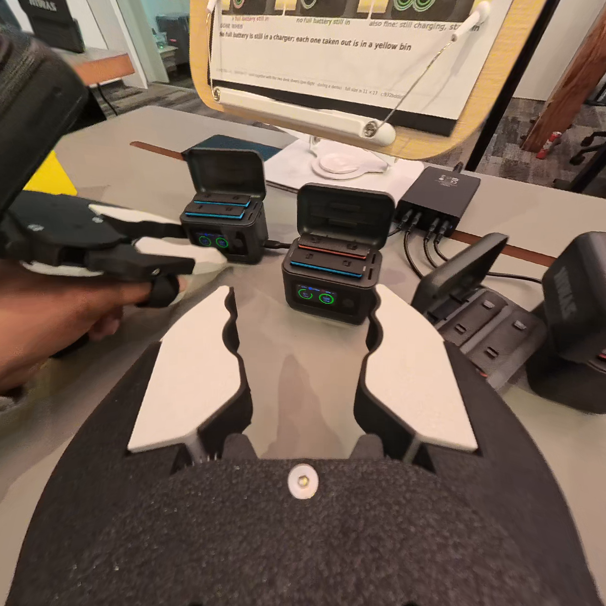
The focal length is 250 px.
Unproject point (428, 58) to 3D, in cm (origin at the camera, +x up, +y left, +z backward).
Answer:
(18.6, -9.5, -19.3)

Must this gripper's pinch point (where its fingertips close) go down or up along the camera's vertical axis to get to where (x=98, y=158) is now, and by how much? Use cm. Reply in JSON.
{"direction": "up", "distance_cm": 24.0}

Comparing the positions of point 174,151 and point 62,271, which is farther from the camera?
point 174,151

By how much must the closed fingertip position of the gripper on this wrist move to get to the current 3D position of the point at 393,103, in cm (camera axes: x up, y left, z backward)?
(15.8, -7.5, -6.8)

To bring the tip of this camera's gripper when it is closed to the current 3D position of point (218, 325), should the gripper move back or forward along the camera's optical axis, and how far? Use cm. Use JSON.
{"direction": "back", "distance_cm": 4.8}

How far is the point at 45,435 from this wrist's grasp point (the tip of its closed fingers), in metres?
0.20

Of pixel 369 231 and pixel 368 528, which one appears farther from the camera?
pixel 369 231

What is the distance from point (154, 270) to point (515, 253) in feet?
1.13

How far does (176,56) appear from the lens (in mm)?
3410

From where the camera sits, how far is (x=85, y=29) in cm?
279.8

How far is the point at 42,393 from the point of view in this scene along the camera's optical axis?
0.19 metres

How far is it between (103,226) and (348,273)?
17.1 cm

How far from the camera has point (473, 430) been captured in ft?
0.20

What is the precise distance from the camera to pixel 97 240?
154 mm

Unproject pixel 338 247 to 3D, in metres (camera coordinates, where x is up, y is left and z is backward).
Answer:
(0.044, -0.028, -0.199)

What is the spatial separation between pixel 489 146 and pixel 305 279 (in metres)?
2.58

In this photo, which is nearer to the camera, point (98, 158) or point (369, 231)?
point (369, 231)

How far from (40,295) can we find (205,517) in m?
0.18

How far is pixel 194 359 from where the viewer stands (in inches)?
3.23

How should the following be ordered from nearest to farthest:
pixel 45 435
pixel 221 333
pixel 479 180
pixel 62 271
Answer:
pixel 221 333 < pixel 62 271 < pixel 45 435 < pixel 479 180

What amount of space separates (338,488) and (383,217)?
186 millimetres

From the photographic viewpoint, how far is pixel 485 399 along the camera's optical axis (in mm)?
69

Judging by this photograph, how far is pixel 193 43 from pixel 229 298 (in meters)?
0.37

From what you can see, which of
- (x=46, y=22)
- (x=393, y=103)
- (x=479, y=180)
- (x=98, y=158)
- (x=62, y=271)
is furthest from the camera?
(x=46, y=22)

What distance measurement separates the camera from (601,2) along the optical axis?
2.07 metres

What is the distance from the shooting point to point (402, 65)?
0.662 ft

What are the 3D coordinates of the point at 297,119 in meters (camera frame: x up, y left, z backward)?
(0.176, 0.006, -0.243)
